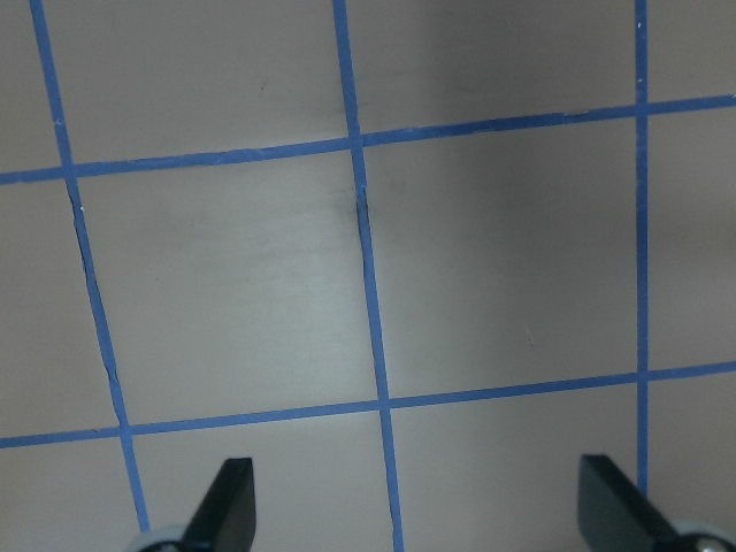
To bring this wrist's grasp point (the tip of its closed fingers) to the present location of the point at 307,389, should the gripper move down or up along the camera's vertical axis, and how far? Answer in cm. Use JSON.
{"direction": "down", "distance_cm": 4.6}

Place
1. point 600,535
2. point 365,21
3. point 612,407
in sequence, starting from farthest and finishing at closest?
1. point 612,407
2. point 365,21
3. point 600,535

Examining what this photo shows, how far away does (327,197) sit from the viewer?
454 mm

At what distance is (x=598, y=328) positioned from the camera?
48.2 centimetres

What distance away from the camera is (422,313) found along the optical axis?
0.477 metres

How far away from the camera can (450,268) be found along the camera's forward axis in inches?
18.46

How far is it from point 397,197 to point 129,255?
0.779 ft

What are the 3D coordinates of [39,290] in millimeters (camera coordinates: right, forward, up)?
(-293, 466, -13)

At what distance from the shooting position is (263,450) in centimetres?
50.0

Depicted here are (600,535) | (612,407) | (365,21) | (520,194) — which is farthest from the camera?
(612,407)

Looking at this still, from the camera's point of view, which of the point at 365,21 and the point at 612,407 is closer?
the point at 365,21

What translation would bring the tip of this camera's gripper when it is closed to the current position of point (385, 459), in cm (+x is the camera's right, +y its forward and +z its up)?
(0.0, 34.4, -11.6)

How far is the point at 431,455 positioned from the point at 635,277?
24.8 cm

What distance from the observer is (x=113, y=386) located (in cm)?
48.5

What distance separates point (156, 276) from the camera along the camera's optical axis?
1.527ft

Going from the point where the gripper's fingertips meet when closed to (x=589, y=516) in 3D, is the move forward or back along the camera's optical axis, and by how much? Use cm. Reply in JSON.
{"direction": "back", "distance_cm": 2.2}

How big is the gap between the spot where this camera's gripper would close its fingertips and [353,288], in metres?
0.315

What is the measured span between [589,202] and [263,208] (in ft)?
0.920

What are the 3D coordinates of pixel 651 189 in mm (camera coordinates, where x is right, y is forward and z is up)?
(240, 458, 74)

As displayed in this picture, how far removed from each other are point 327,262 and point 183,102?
0.177 meters

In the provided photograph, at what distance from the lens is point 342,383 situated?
1.603ft

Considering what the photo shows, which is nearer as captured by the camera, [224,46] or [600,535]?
[600,535]

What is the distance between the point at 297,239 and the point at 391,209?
0.281ft

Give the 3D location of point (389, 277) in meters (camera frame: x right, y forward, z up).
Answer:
(0.014, 0.469, -0.002)

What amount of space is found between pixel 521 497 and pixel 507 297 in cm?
20.1

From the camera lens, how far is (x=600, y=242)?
1.532 ft

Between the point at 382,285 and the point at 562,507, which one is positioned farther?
the point at 562,507
